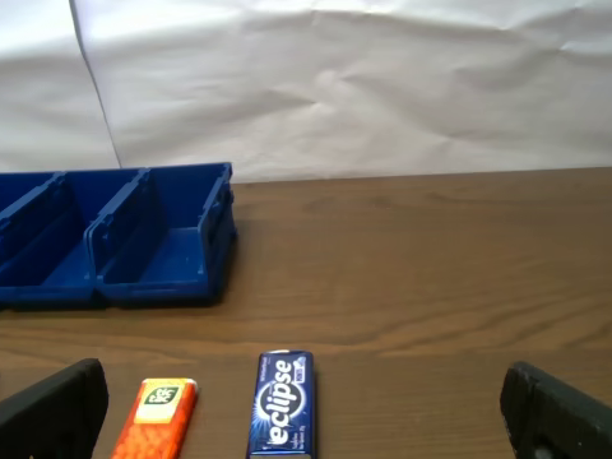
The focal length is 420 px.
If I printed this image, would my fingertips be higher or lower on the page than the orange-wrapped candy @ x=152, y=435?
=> higher
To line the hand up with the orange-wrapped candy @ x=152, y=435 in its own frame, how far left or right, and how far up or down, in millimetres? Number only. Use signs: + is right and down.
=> [-97, 154]
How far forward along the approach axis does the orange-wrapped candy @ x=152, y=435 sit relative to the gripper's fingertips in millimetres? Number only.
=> 89
